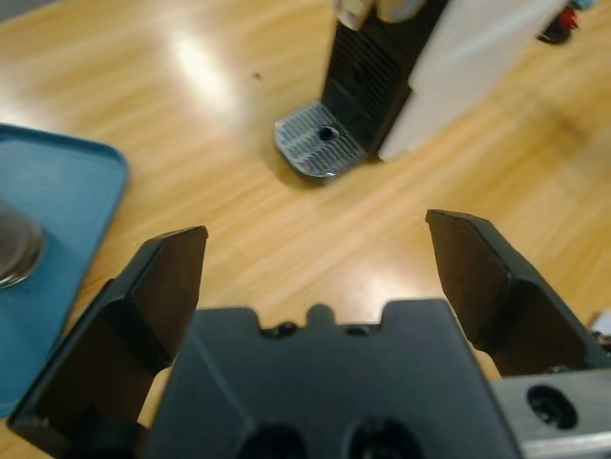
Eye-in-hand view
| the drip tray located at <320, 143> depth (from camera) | 289 mm |
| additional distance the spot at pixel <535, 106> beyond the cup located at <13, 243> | 180 mm |
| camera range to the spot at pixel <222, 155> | 297 mm |
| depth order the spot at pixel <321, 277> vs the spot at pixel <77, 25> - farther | the spot at pixel <77, 25> |
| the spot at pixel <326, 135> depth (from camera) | 295 mm |
